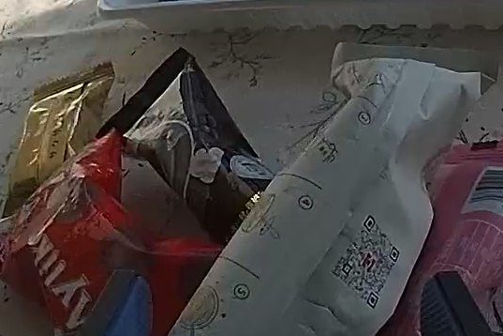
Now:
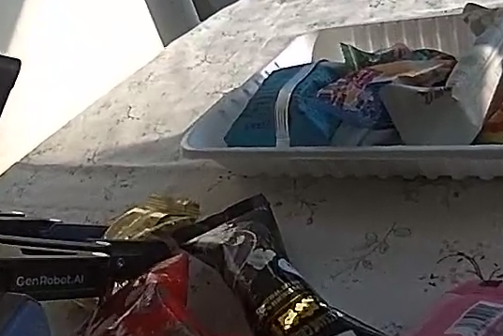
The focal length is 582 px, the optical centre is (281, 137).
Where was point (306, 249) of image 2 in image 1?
[254, 115]
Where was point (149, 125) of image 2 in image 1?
out of view
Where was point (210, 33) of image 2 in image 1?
out of view
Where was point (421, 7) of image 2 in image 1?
out of view
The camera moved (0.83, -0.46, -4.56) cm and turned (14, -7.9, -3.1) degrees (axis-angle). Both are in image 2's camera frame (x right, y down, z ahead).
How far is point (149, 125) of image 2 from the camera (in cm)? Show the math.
Same point in image 1: out of view, so can't triangulate
Estimated depth ≈ 52.1 cm
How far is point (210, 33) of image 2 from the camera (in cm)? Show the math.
Same point in image 1: out of view, so can't triangulate
Estimated depth ≈ 73.1 cm
